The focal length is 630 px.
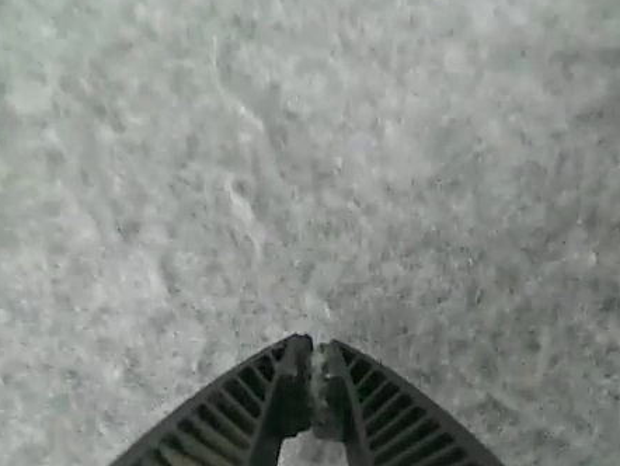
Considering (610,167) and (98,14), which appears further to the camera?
(98,14)

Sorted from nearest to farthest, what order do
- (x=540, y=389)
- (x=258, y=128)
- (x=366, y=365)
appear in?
1. (x=366, y=365)
2. (x=540, y=389)
3. (x=258, y=128)

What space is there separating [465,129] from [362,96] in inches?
1.15

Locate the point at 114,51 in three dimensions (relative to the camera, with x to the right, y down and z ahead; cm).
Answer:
(-5.4, -5.1, 18.5)

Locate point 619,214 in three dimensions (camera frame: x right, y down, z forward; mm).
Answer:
(78, -5, 155)

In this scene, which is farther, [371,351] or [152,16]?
[152,16]

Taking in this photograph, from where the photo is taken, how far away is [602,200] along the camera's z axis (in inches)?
6.17

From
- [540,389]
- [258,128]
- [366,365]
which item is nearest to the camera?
[366,365]

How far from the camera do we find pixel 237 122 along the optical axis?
0.175 metres

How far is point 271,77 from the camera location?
0.177 metres

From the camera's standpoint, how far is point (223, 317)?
162 mm

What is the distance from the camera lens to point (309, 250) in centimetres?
16.4

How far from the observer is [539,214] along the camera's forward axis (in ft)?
0.518

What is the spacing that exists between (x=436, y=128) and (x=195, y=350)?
8.5 cm

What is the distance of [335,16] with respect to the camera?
7.07 inches

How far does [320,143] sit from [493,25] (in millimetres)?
58

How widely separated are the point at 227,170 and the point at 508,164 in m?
0.074

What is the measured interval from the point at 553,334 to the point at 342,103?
82mm

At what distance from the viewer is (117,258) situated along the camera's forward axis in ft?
0.557

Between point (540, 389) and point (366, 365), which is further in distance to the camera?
point (540, 389)

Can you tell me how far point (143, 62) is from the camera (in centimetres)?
18.3

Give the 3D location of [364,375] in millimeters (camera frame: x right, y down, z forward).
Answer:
(11, 28, 124)

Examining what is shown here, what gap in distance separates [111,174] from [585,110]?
12.7cm
